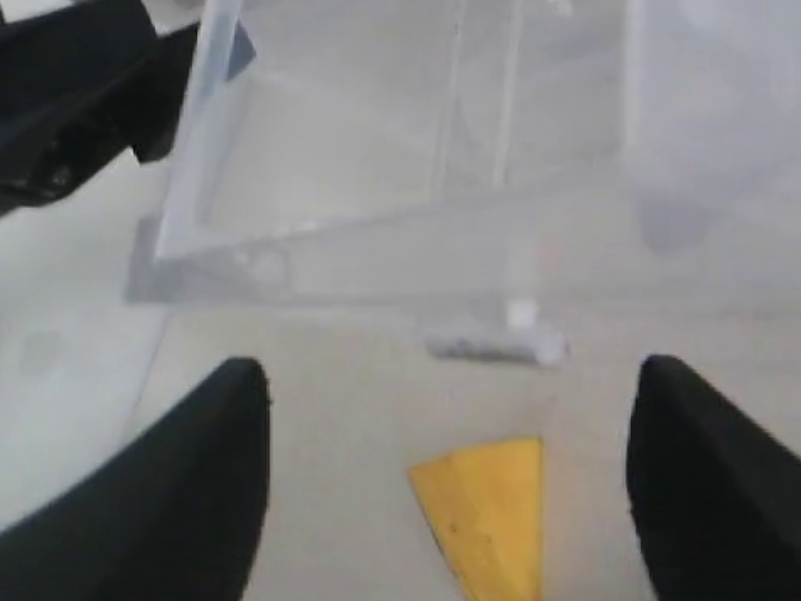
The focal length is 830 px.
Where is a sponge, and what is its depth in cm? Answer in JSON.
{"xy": [488, 520], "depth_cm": 31.7}
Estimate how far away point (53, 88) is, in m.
0.26
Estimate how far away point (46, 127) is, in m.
0.26
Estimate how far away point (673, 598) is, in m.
0.10
